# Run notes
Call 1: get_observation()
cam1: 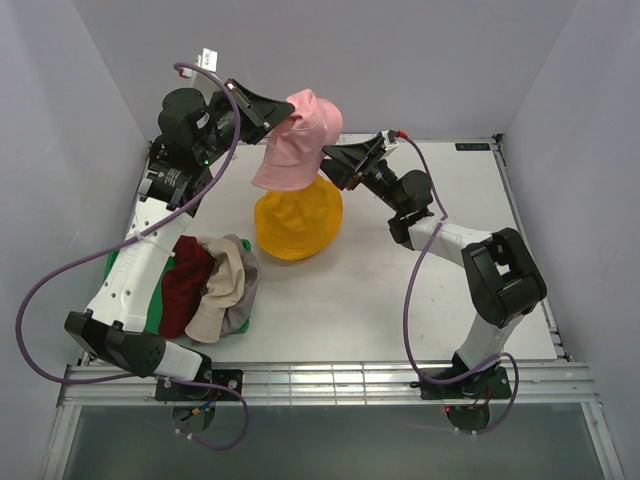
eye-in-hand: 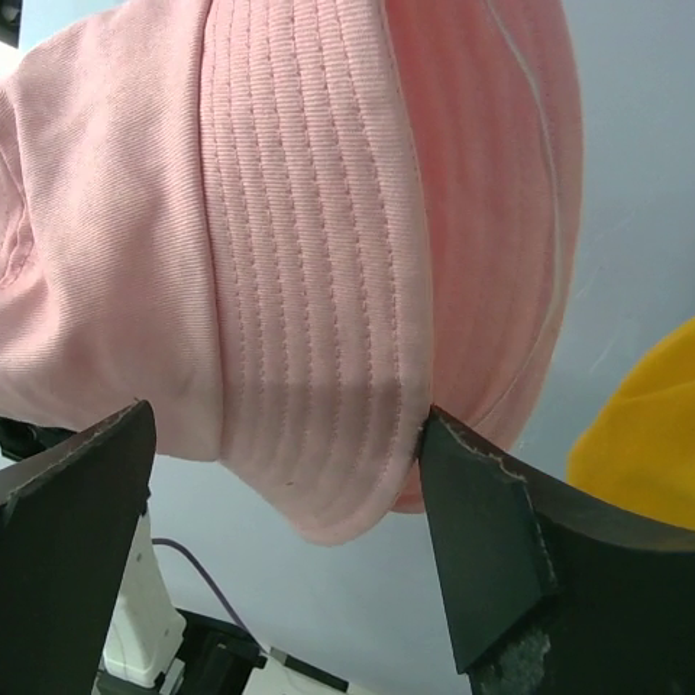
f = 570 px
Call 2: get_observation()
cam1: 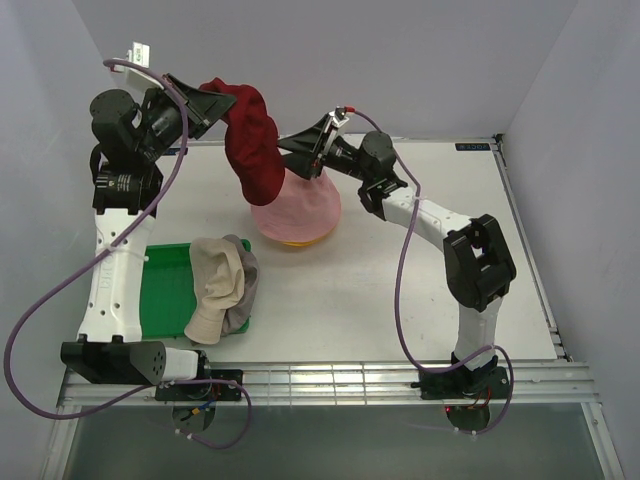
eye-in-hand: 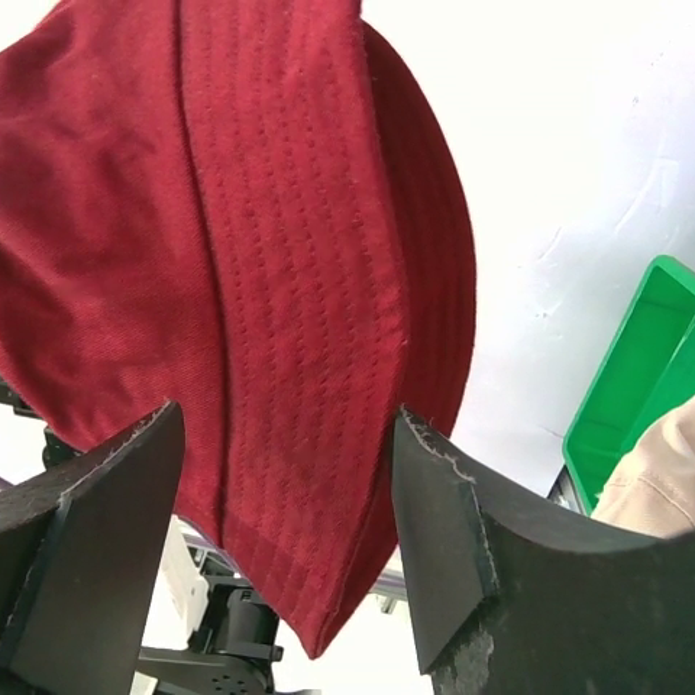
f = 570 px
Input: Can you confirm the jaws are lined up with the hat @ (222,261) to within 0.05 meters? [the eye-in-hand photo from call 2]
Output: Yes
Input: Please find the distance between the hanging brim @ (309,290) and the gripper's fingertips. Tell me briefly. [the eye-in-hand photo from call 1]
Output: Looks like 0.035 meters.
